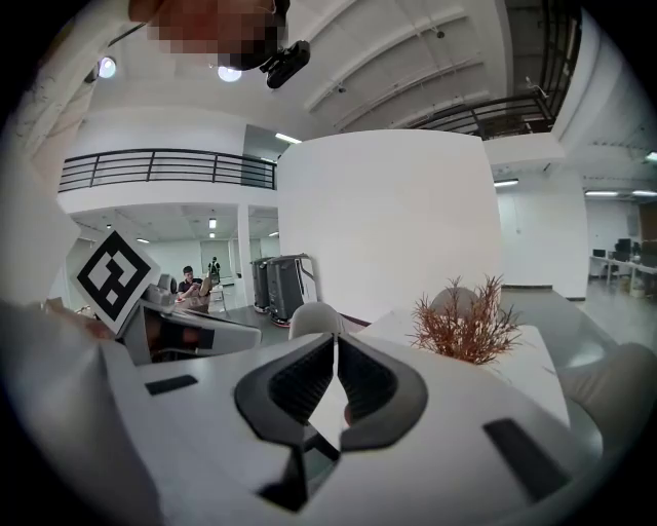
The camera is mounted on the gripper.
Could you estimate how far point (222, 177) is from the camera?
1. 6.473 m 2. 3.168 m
2
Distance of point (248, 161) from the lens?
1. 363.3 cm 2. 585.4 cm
1
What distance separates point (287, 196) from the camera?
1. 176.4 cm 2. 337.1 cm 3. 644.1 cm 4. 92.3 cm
2
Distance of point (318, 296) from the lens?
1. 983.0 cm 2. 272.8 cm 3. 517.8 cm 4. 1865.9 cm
2
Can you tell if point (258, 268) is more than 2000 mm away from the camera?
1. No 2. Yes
2
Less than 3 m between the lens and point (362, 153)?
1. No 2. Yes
2
